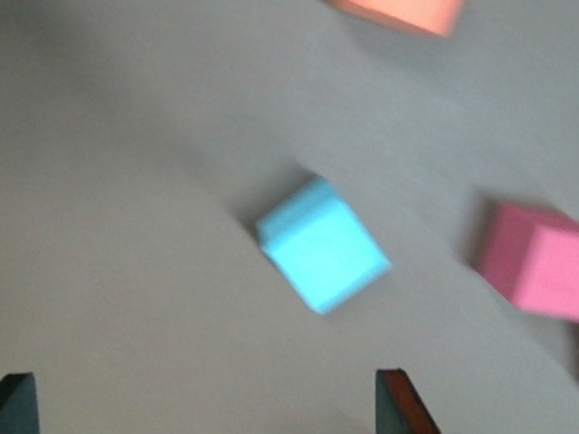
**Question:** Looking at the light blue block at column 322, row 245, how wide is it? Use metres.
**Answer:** ~0.06 metres

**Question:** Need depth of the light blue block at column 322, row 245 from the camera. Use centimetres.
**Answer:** ~39 centimetres

